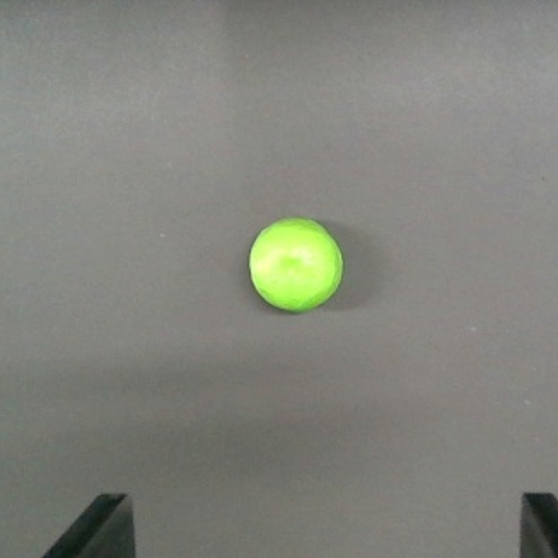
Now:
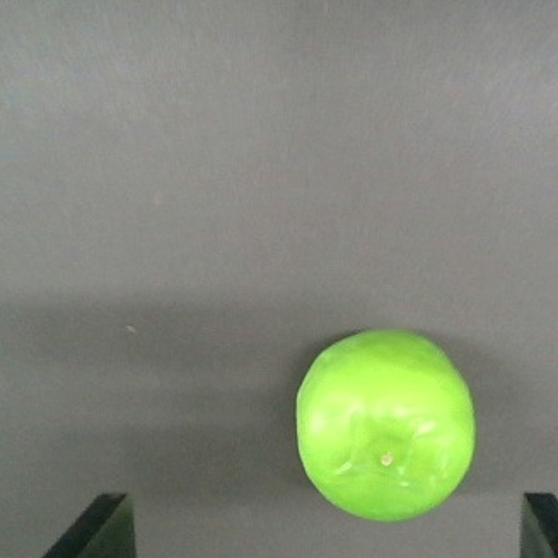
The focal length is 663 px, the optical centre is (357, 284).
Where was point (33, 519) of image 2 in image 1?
[115, 348]
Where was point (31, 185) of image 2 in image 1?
[100, 164]
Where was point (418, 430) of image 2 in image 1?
[301, 261]
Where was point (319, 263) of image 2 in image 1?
[254, 191]
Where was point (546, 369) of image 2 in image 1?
[380, 237]
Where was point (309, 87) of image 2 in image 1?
[238, 100]
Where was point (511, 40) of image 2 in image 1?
[338, 65]
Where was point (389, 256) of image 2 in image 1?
[289, 184]
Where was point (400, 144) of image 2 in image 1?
[288, 124]
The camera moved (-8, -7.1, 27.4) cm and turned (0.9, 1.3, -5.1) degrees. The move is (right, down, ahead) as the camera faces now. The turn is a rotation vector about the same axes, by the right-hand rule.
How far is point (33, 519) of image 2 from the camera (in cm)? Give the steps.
Match in image 1: (115, 348)
Lens distortion: small
Corrected for the turn = (115, 348) rotated by (-0.9, -1.3, 5.1) degrees = (92, 336)
Shift in y = 336 - 519 = -183 px
Pixels from centre = 336 - 284 = 52 px
Depth = (focal length * move down - pixels from centre * move ahead) / shift = (663 * (-7.1) - 52 * 27.4) / (-183) = (-4707.3 - 1424.8) / (-183) = -6132.1 / (-183) = 33.5 cm
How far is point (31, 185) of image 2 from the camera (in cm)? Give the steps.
Match in image 1: (100, 164)
Lens distortion: small
Corrected for the turn = (100, 164) rotated by (-0.9, -1.3, 5.1) degrees = (95, 151)
Shift in x = 95 - 31 = 64 px
Pixels from centre = 95 - 357 = -262 px
Depth = (focal length * move right - pixels from centre * move ahead) / shift = (663 * (-8) - (-262) * 27.4) / 64 = (-5304 - (-7178.8)) / 64 = 1874.8 / 64 = 29.3 cm
